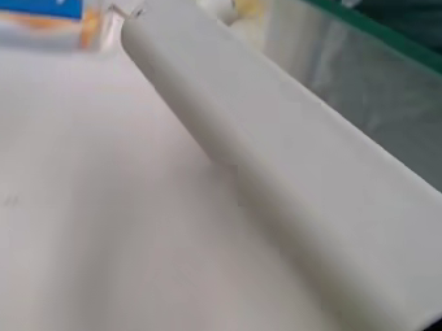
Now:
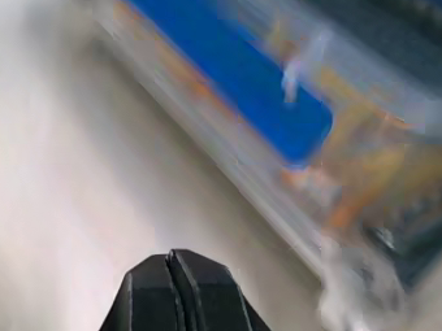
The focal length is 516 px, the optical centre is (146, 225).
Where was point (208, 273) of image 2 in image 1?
on the gripper
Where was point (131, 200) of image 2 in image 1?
out of view
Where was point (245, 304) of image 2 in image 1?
on the gripper
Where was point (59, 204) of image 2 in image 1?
out of view
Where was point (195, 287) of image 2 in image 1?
on the gripper
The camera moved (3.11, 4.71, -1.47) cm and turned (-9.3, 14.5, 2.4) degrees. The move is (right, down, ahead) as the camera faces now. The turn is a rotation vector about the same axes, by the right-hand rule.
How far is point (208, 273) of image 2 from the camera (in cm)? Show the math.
Match in image 1: it moves with the camera, so can't triangulate
Depth ≈ 7.9 cm
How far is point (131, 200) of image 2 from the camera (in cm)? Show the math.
Match in image 1: out of view, so can't triangulate
Depth ≈ 21.4 cm
